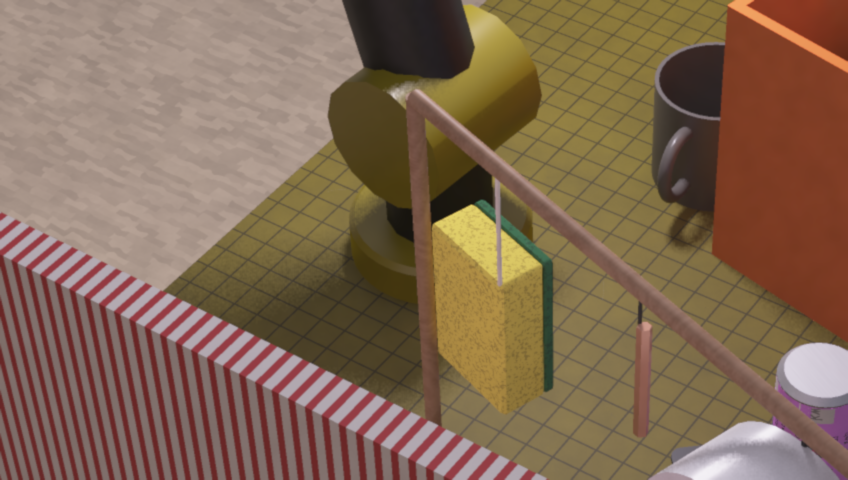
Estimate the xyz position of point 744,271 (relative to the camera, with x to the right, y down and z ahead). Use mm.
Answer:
(228, 22, 1523)

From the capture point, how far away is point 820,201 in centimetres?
142.0

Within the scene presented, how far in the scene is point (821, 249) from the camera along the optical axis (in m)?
1.444

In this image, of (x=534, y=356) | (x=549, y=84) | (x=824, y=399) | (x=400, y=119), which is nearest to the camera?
(x=534, y=356)

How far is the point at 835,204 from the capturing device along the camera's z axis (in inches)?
55.50

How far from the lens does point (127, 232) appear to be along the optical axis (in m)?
2.527

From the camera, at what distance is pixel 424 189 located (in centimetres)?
112.8

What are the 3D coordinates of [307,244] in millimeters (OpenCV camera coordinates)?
(-85, 3, 1570)

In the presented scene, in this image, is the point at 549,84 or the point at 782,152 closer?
the point at 782,152

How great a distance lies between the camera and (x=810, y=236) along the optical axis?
1.446 meters

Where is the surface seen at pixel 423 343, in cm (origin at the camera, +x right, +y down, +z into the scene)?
(0.0, 5.8, 120.5)

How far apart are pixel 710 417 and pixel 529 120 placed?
24.1 centimetres

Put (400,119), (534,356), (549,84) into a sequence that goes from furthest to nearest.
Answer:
(549,84) → (400,119) → (534,356)

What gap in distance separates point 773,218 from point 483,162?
469 mm

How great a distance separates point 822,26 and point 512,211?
0.253 metres

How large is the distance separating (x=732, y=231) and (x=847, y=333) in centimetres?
11.0

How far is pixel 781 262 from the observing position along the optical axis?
4.871 feet

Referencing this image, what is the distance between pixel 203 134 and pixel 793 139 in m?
1.350

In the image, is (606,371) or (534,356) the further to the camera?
(606,371)

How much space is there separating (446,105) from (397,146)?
4.5 centimetres

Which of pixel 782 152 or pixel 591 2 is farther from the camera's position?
pixel 591 2

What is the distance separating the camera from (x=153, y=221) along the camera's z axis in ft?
8.330

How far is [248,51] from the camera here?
2779 mm
